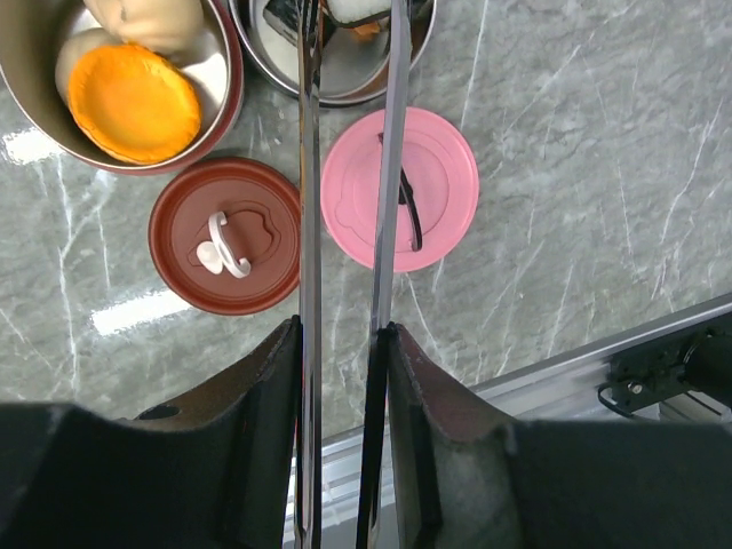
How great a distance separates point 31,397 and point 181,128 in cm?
25.1

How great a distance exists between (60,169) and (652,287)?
508 mm

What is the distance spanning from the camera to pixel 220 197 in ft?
1.016

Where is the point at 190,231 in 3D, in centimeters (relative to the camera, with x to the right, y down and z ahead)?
(-12.2, -3.2, 31.3)

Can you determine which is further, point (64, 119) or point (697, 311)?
point (697, 311)

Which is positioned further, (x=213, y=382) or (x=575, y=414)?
(x=575, y=414)

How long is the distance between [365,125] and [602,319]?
0.294m

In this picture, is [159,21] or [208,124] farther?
[208,124]

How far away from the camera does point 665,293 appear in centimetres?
43.4

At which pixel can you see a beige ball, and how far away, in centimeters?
(143, 16), 21.8 centimeters

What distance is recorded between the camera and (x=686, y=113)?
38.3 centimetres

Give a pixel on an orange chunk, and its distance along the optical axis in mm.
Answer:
(132, 103), 236 mm

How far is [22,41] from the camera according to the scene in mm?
221

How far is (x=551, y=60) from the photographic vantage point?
0.346m

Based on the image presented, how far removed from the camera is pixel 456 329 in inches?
15.64

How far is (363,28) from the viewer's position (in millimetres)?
294

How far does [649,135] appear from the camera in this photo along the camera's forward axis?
381mm

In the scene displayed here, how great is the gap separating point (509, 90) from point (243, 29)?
8.18 inches

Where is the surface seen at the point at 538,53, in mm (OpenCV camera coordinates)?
(134, -173, 342)
